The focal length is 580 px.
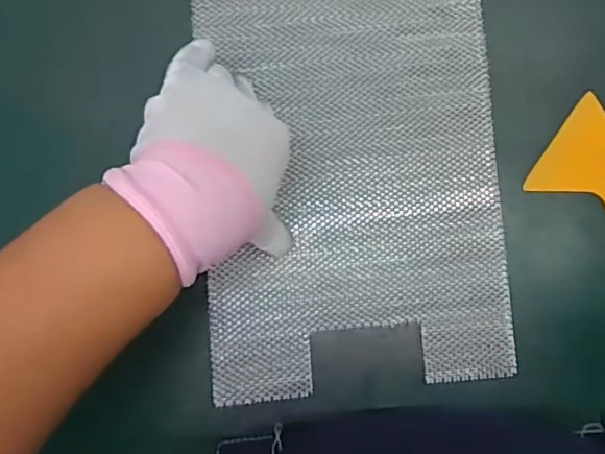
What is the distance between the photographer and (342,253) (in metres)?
0.397

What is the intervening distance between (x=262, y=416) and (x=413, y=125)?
221mm

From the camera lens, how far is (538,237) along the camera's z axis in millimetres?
394

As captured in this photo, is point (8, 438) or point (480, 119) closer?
point (8, 438)

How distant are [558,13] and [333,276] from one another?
25.3 cm

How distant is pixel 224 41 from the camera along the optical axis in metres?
0.407

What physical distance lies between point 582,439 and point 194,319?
0.783 ft

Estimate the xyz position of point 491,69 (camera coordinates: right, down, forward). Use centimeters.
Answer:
(13.0, -10.9, 38.7)

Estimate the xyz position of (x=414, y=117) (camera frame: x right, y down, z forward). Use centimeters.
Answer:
(8.0, -7.8, 40.5)

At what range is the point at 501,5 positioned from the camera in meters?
0.397

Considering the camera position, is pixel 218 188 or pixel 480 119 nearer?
pixel 218 188

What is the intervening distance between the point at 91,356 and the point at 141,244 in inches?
2.05

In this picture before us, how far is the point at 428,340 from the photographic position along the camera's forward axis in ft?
1.268

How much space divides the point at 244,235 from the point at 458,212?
0.163 meters

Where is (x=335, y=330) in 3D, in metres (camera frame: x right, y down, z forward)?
(0.023, 0.069, 0.389)

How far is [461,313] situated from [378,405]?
0.270ft

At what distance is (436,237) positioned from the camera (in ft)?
1.298

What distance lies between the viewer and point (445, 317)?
38.7 cm

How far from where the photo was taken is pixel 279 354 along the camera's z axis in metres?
0.389

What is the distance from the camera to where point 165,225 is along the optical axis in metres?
0.273

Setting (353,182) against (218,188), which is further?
(353,182)
